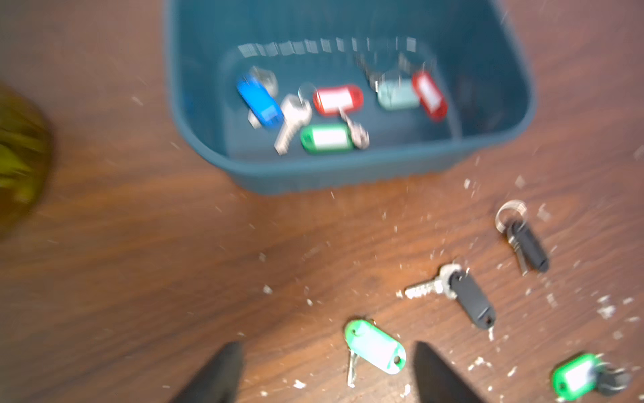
What would it take, sideways and vertically, for the arm to point at the bare key located at (296, 108), in mm? Tell me briefly.
Answer: 24 mm left and 77 mm up, roughly.
For alignment with the green tag located at (370, 342), would you move the gripper left or right? Tell me briefly.
Answer: Going by the photo, right.
The dark teal storage box located at (298, 38), relative to the gripper: left side or right side? Tell me briefly.
Answer: Left, that's it.
Report the distance the green tag located at (370, 342) lies ahead of the fingertips along the gripper's heading. Answer in mm. Tell me briefly.
Answer: Looks like 48 mm.
fingertips to the bare key located at (296, 108), forward component along the approach axis only, in mm? Tell me briefly.
Answer: 169 mm forward.
